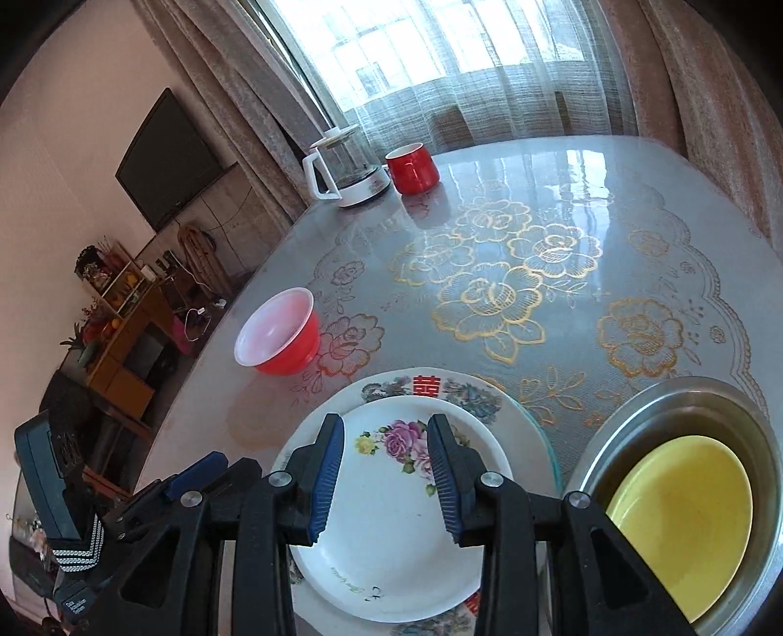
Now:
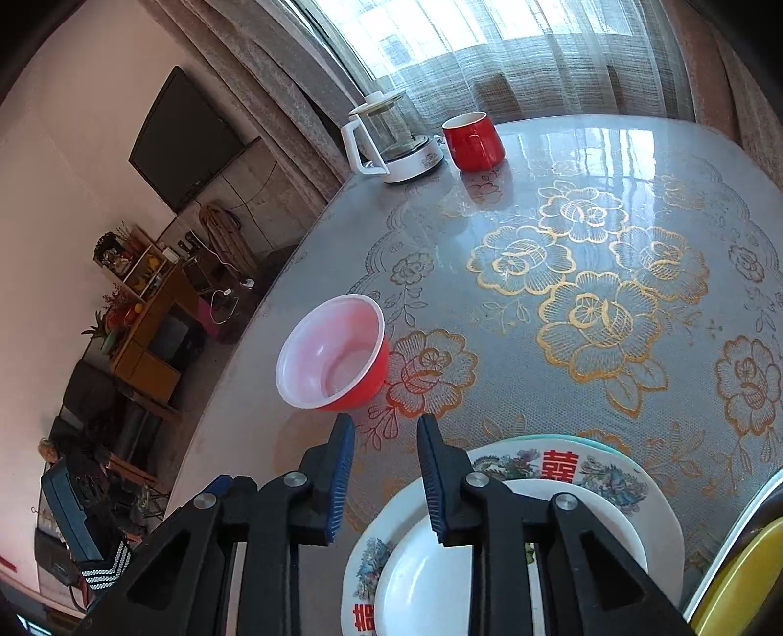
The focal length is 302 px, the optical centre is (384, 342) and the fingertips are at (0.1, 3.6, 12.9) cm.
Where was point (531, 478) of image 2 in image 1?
[405, 398]
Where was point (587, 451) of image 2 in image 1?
[447, 375]
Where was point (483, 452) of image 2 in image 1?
[369, 381]
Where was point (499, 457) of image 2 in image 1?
[381, 383]
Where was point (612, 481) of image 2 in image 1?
[470, 397]
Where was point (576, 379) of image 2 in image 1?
[459, 339]
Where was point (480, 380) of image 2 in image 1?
[384, 346]
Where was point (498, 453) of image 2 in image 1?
[380, 380]
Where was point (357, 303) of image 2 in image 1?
[299, 294]
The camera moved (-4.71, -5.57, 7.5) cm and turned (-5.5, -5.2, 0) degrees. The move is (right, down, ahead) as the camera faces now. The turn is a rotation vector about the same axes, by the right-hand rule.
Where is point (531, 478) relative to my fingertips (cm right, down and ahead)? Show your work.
In image 1: (405, 398)
Lens distortion: too large to triangulate
Estimated depth ≈ 14.1 cm
Right of the camera ≈ 8.1 cm
Down from the camera ≈ 7.6 cm
Offset = (right, down, depth) − fingertips = (8.1, 7.6, 14.1) − (0.1, 3.6, 12.9) = (8.0, 4.0, 1.2) cm
Between the fingers? no
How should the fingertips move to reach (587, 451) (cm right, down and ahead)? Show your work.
In image 1: (447, 375)
Lens distortion: too large to triangulate
Estimated depth ≈ 12.6 cm
Right of the camera ≈ 10.8 cm
Down from the camera ≈ 5.8 cm
Offset = (right, down, depth) − fingertips = (10.8, 5.8, 12.6) − (0.1, 3.6, 12.9) = (10.7, 2.2, -0.3) cm
Between the fingers? no
